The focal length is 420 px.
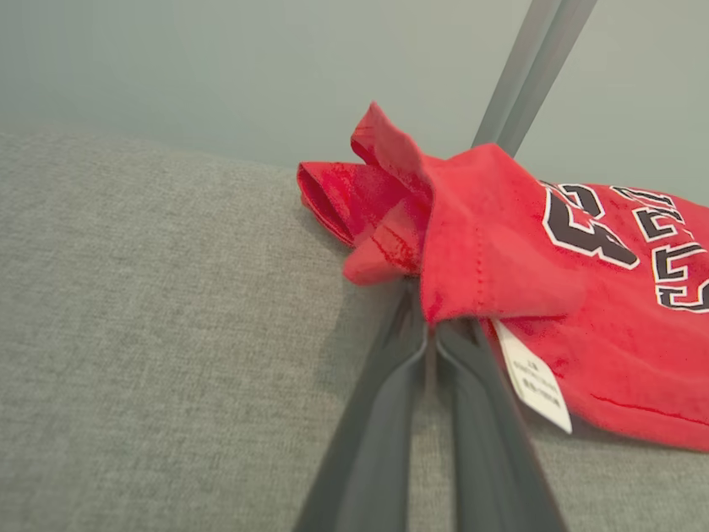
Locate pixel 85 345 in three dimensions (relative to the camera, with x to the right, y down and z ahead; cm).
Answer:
(-8.6, 2.6, 14.5)

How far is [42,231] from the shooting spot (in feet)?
0.579

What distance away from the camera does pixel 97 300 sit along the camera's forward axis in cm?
15.8

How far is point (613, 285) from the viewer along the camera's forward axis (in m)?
0.210

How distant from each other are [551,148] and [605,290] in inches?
15.29

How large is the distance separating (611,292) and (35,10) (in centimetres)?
59.4

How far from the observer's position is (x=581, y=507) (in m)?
0.130

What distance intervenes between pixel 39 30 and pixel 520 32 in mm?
512

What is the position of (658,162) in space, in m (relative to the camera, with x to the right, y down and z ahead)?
(0.427, -0.146, 0.519)

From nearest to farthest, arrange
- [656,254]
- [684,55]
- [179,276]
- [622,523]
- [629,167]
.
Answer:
1. [622,523]
2. [179,276]
3. [656,254]
4. [684,55]
5. [629,167]

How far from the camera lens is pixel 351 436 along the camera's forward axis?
0.064m

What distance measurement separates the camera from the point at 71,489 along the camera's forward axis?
0.382 feet

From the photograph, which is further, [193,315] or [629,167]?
[629,167]

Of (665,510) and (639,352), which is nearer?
(665,510)

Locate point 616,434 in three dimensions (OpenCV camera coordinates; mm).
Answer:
(106, 69, 153)

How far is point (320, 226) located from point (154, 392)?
0.104m

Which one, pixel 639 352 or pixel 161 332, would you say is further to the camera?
pixel 639 352

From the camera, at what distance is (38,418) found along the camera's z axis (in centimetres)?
12.8

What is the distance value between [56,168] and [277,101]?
334mm

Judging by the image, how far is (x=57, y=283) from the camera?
160 mm

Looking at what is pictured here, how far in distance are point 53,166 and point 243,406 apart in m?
0.153

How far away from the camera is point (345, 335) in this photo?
0.165 meters

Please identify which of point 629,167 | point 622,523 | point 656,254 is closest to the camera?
point 622,523
